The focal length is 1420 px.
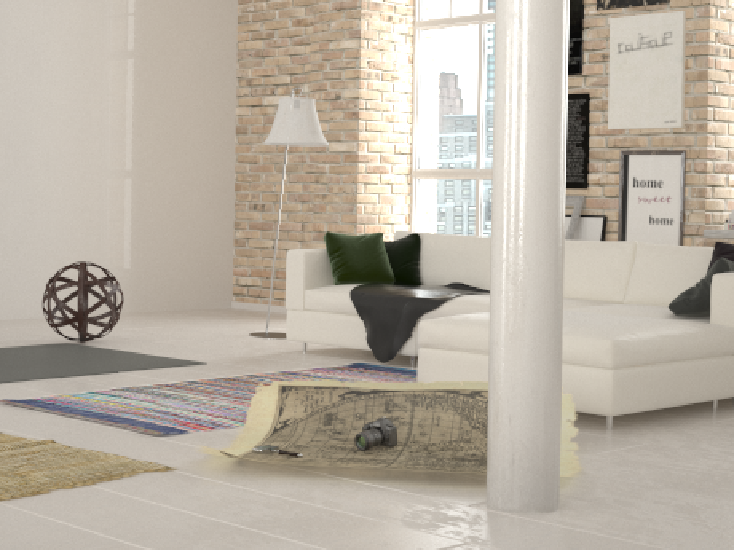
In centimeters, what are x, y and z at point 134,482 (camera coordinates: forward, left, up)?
(498, 81, -72)

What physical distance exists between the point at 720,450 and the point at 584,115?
180 inches

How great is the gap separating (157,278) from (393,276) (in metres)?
3.56

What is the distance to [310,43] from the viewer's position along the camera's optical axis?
1209cm

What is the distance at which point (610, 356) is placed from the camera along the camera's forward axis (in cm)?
627

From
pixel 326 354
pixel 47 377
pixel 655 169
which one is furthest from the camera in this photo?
pixel 655 169

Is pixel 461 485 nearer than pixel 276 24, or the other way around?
pixel 461 485

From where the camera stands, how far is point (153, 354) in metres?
8.96

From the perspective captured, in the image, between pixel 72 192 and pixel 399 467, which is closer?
pixel 399 467

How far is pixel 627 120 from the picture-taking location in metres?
9.88

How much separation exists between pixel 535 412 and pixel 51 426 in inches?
95.4

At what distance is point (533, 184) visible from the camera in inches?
181

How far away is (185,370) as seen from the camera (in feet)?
26.8

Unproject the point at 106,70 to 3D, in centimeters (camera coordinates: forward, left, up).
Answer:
(1172, 218, 170)

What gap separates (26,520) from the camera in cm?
436

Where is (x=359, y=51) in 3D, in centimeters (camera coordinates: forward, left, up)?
(1167, 6, 184)

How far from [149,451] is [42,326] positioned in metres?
5.39

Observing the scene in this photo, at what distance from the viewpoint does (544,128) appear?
4.59m

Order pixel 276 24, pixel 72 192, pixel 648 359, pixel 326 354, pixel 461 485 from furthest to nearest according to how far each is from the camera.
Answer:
pixel 276 24
pixel 72 192
pixel 326 354
pixel 648 359
pixel 461 485

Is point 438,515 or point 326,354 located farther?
point 326,354

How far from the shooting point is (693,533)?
4443 millimetres

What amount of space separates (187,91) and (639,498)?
8177 mm

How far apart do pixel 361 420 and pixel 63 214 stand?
239 inches
